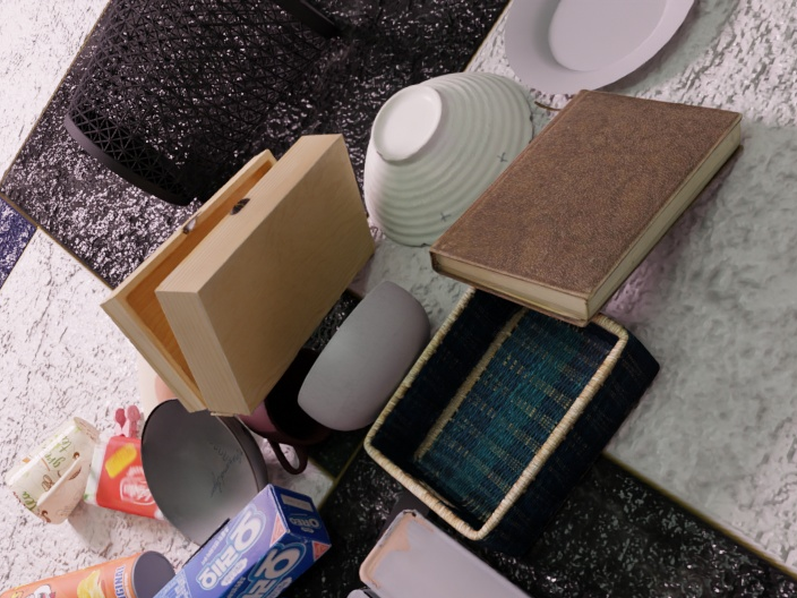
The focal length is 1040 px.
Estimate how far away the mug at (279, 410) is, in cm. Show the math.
Edge pixels: (316, 351), (247, 427)
Real span ≈ 9.5 cm
Apparent span = √((316 − 247)² + (427 − 351)²) = 103 px
Depth = focal length × real span ÷ apparent span = 1040 × 9.5 ÷ 103 = 95.9 cm
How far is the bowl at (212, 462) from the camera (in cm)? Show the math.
Edge pixels: (150, 411), (239, 511)
Real span ≈ 12.4 cm
Apparent span = √((239 − 150)² + (511 − 411)²) = 134 px
Depth = focal length × real span ÷ apparent span = 1040 × 12.4 ÷ 134 = 96.2 cm
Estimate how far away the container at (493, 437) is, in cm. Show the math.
Edge pixels: (604, 316), (450, 526)
Real span ≈ 20.1 cm
Apparent span = √((604 − 450)² + (526 − 316)²) = 260 px
Depth = focal length × real span ÷ apparent span = 1040 × 20.1 ÷ 260 = 80.4 cm
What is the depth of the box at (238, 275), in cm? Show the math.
Edge pixels: (133, 346), (346, 144)
Real span ≈ 25.7 cm
Apparent span = √((346 − 133)² + (346 − 144)²) = 294 px
Depth = focal length × real span ÷ apparent span = 1040 × 25.7 ÷ 294 = 90.9 cm
